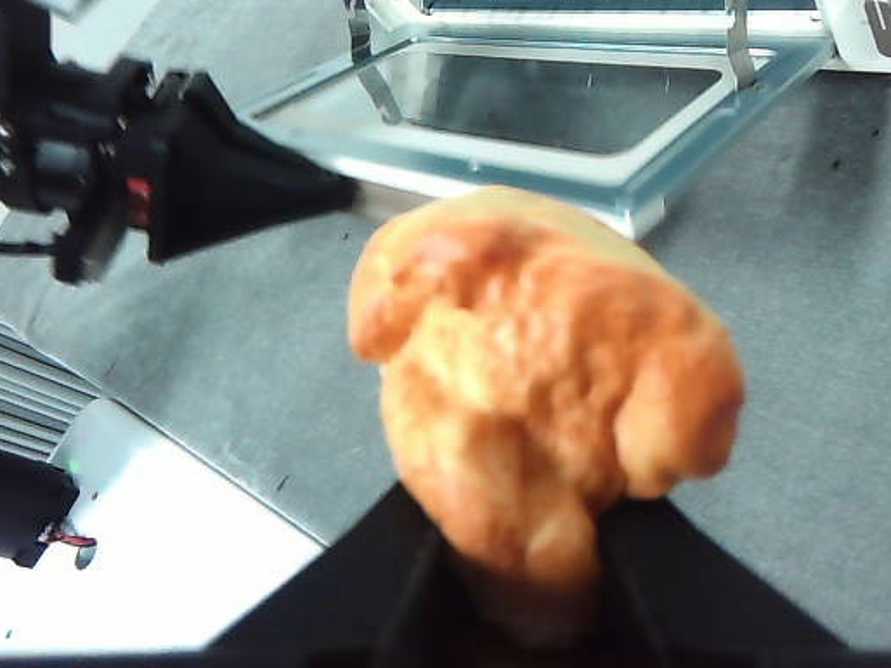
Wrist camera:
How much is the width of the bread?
43 mm

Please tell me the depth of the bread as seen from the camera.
83 mm

